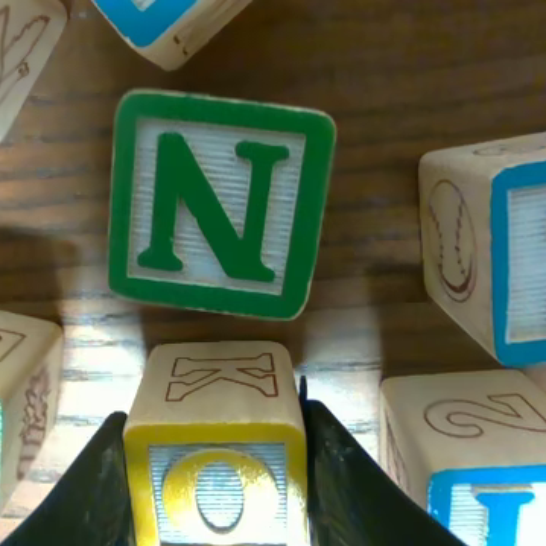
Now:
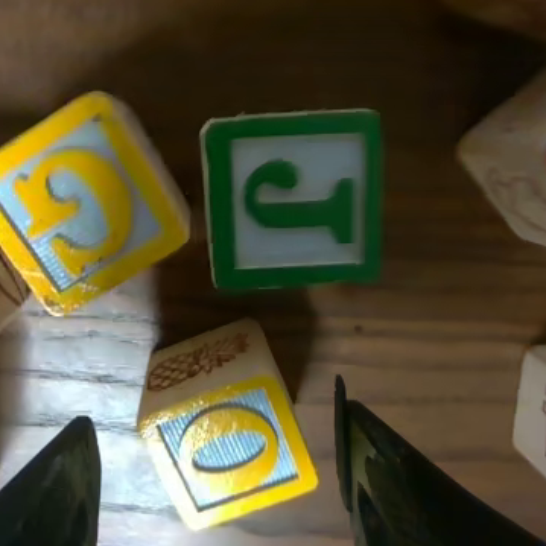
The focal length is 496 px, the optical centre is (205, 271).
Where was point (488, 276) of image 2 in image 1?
out of view
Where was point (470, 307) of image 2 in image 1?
out of view
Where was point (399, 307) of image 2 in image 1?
out of view
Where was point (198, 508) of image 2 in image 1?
out of view
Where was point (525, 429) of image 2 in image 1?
out of view
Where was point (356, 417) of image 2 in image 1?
on the gripper
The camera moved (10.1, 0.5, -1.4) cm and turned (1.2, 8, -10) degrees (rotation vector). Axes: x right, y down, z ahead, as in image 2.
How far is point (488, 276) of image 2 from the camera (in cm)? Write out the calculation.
Match in image 1: out of view, so can't triangulate
Estimated depth: about 12.1 cm
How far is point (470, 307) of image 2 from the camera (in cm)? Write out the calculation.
Match in image 1: out of view, so can't triangulate
Estimated depth: about 12.4 cm
